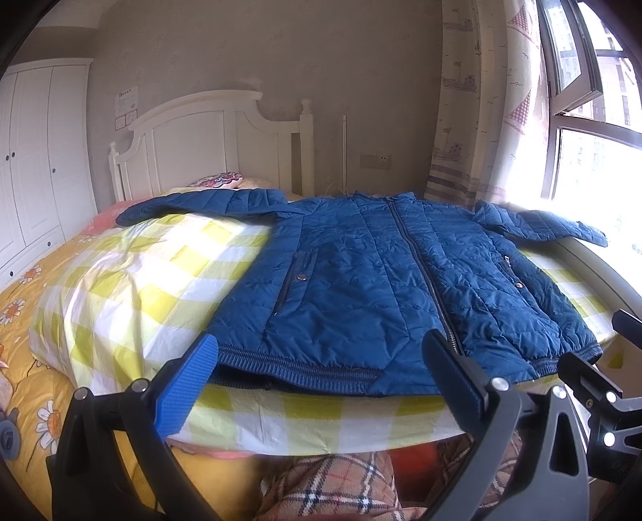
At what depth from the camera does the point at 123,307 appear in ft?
0.819

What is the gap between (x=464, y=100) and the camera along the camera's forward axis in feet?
2.562

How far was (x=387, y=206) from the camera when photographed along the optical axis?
1.990ft

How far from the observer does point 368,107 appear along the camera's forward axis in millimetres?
1115

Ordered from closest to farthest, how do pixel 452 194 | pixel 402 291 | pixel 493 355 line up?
pixel 493 355, pixel 402 291, pixel 452 194

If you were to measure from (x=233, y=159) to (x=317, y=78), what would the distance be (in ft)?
2.150

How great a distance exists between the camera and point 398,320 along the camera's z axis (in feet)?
0.742

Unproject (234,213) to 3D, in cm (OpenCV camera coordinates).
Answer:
(-18.0, -10.9, 49.6)

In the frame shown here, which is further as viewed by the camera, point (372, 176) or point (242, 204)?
point (372, 176)

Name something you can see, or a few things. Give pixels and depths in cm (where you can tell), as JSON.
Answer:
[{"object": "headboard", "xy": [201, 140], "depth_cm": 120.0}, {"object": "bed", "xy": [36, 289]}, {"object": "ribbed hem", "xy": [298, 374], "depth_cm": 17.8}, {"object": "patterned pillow", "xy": [219, 180], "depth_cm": 103.7}]

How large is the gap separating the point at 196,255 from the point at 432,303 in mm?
364

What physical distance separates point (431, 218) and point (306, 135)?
0.907 metres

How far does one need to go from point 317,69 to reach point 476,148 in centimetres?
91.2

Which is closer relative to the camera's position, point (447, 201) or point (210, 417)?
point (210, 417)

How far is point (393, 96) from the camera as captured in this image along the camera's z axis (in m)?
1.068

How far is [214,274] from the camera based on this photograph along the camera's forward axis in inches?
14.03

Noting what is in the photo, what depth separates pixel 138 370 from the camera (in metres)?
0.204

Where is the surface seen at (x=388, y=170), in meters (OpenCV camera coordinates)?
(0.384, -0.527, 1.274)
